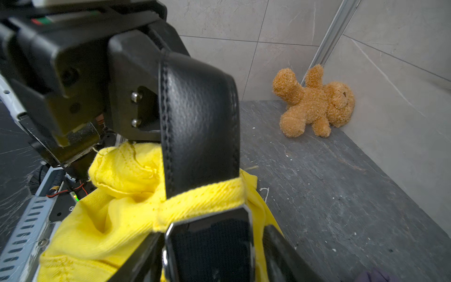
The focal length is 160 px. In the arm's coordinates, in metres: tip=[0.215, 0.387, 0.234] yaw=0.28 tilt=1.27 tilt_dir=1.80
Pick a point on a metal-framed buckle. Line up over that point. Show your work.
Metal-framed buckle: pixel (209, 252)
Spot straight below the gripper: (218, 231)
Error right in the picture ≈ -0.006 m
Error up in the picture ≈ -0.015 m
Picture right, in the arm's axes = (cos(yaw), sin(yaw)) = (cos(0.28), sin(0.28)) = (0.961, 0.276)
Picture up, in the arm's axes = (-sin(yaw), cos(yaw)) = (-0.276, 0.961)
Move = error right × picture right + error up × picture up = -0.006 × (0.961, 0.276) + (-0.015) × (-0.276, 0.961) = (-0.002, -0.016) m
Goal = tip + move = (0.215, 0.387) + (-0.002, -0.016) = (0.213, 0.371) m
Length of the move = √((-0.002)² + (-0.016)²) = 0.016 m
Lined up to begin with (within 0.02 m)? 0.016 < 0.02, so yes
